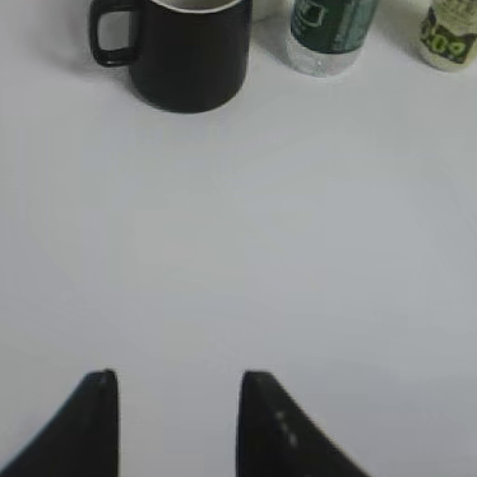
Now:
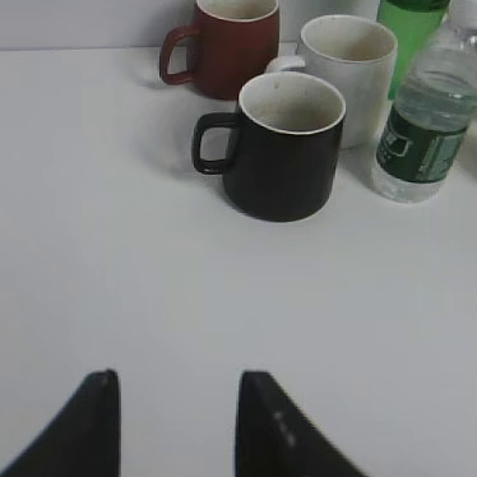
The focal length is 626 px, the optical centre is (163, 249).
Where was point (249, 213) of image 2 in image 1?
[161, 106]
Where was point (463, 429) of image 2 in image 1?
[392, 310]
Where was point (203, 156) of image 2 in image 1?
[103, 45]
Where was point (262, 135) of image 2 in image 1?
[164, 17]
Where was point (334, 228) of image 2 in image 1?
[252, 114]
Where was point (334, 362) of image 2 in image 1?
[263, 260]
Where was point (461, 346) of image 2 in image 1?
[386, 226]
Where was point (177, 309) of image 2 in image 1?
[94, 224]
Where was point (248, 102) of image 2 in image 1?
out of view
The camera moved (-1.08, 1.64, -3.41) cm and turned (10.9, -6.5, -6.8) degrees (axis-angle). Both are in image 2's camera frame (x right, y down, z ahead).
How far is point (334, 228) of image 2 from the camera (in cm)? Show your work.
Same point in image 1: (252, 114)
Lens distortion: small
With the camera's turn undone = (252, 114) rotated by (-10.9, 6.5, 6.8) degrees = (332, 249)
Parallax in y = 249 − 228 = 21 px
Pixels from centre = 249 − 249 = 0 px
Depth = (focal length × move down − pixels from centre × move ahead) / parallax = (626 × 1.64 − 0 × (-3.41)) / 21 = (1026.64 − 0) / 21 = 1026.64 / 21 = 48.9 cm
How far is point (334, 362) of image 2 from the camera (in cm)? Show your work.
Same point in image 1: (263, 260)
Lens distortion: small
With the camera's turn undone = (263, 260) rotated by (-10.9, 6.5, 6.8) degrees = (331, 400)
Parallax in y = 400 − 362 = 38 px
Pixels from centre = 400 − 249 = 151 px
Depth = (focal length × move down − pixels from centre × move ahead) / parallax = (626 × 1.64 − 151 × (-3.41)) / 38 = (1026.64 − (-514.91)) / 38 = 1541.55 / 38 = 40.6 cm
